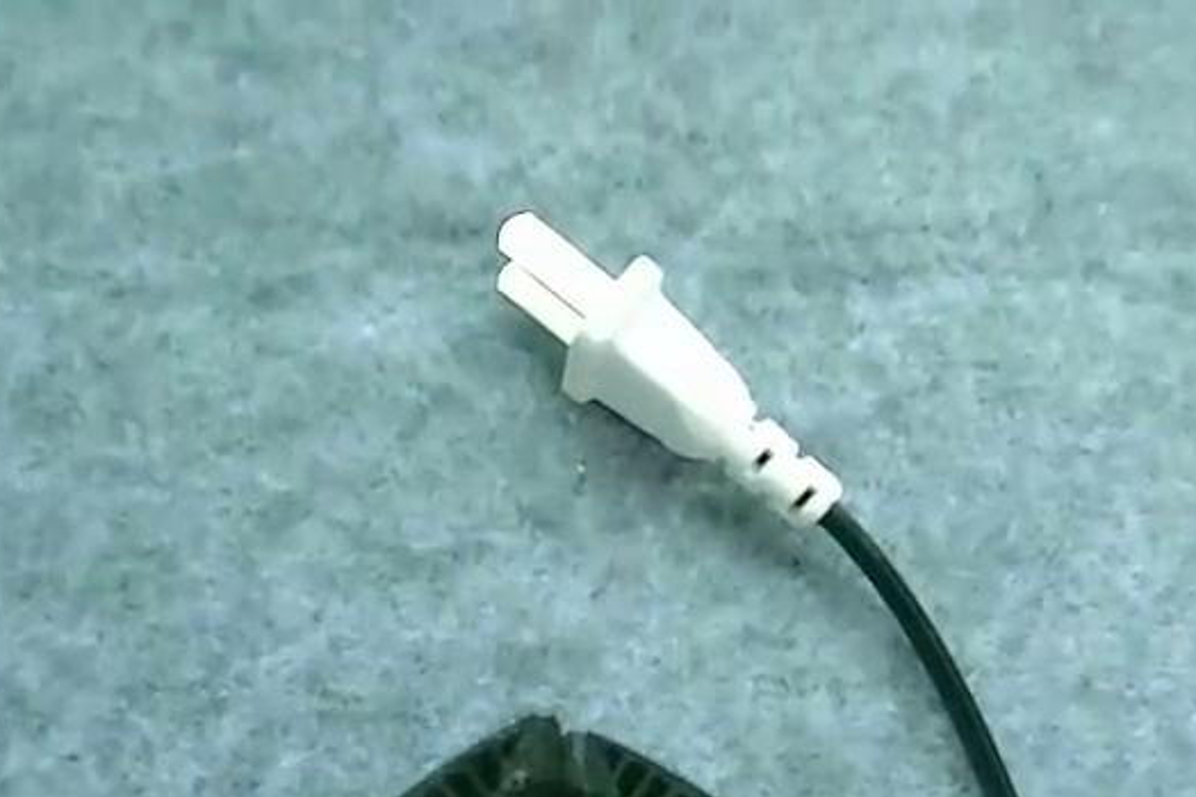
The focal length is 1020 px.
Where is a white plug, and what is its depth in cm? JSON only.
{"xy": [641, 363], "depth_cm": 12.5}
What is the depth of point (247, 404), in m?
0.139
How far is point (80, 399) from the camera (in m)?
0.137
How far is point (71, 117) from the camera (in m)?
0.143
